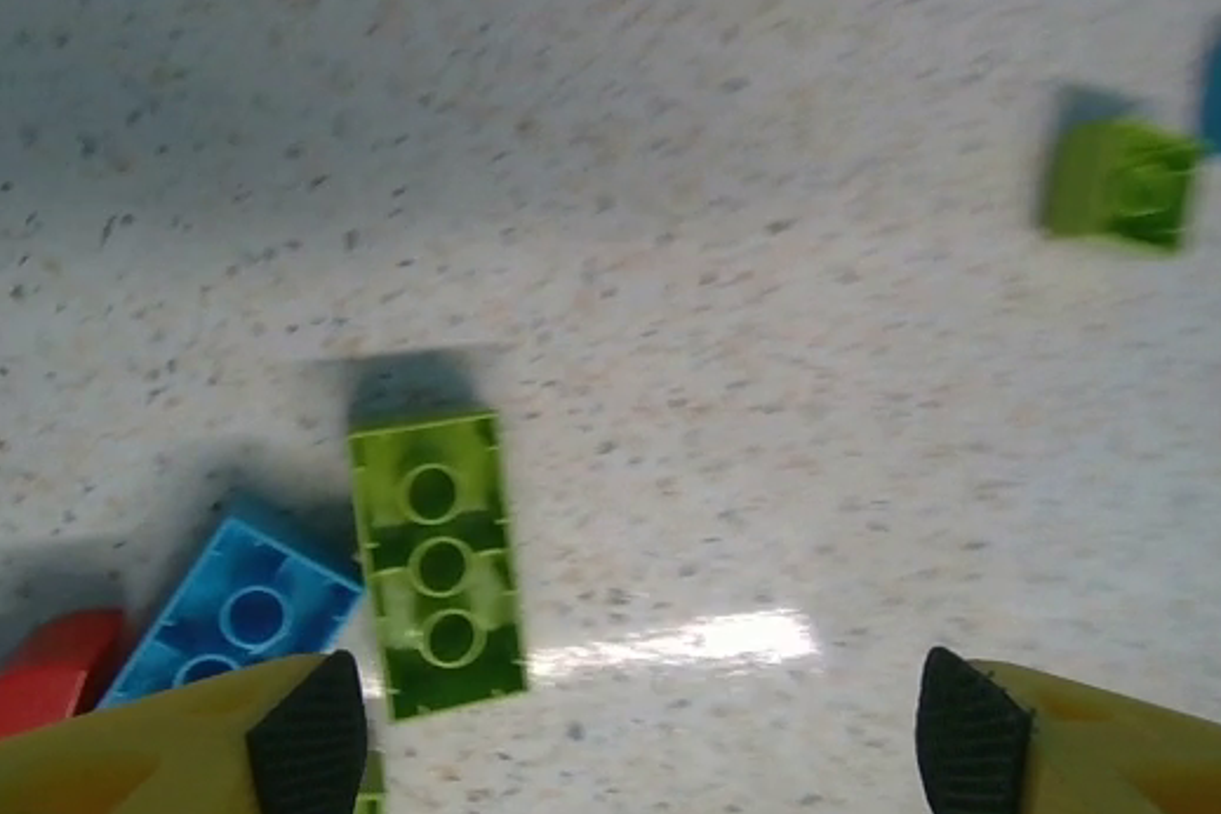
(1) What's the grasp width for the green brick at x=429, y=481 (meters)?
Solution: Side to side, the width of the green brick at x=429, y=481 is about 0.031 meters.
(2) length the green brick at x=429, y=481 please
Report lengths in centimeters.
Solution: At full length, the green brick at x=429, y=481 measures close to 6.2 centimeters.
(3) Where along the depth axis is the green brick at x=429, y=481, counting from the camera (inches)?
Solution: From the viewpoint of this photo, the green brick at x=429, y=481 is 7.7 inches away.
